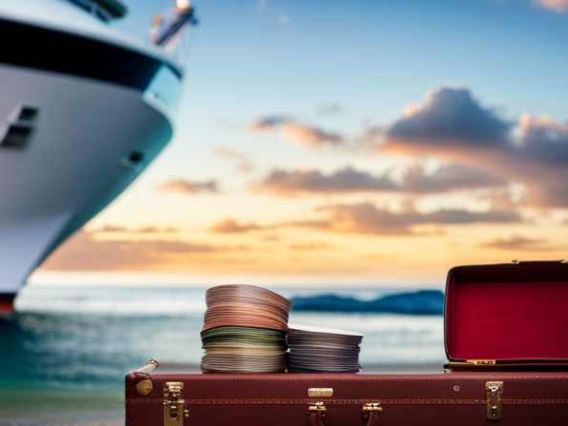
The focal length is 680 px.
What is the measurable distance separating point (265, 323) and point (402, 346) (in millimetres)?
18425

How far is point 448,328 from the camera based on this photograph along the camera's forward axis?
2.57 m

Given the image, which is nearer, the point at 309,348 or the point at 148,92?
the point at 309,348

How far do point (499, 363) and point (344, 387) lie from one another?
63 cm

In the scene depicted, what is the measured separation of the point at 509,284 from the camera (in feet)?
8.59

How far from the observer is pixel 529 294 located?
8.48 ft

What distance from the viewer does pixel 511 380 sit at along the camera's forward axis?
2.22 m

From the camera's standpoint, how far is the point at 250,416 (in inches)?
87.9

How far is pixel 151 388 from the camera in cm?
222

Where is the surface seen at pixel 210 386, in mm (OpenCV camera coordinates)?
(-240, 570, 2225)

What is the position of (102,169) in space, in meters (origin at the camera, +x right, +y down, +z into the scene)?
(-3.90, -0.93, 14.57)

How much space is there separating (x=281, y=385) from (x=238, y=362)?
0.55 ft

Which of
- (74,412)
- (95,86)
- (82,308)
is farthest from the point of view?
(82,308)

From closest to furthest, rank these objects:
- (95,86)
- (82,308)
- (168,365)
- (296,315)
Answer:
(168,365)
(95,86)
(296,315)
(82,308)

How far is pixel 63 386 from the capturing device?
15829mm

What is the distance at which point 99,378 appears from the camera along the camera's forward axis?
16745 mm

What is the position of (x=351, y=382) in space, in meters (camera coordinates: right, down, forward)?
(0.22, 0.55, 2.20)

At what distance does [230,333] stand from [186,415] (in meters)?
0.30

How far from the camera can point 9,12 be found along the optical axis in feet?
39.0

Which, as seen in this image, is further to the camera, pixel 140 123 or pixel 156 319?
pixel 156 319

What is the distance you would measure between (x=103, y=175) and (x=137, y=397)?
13113 mm

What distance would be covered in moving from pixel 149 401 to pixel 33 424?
7375mm
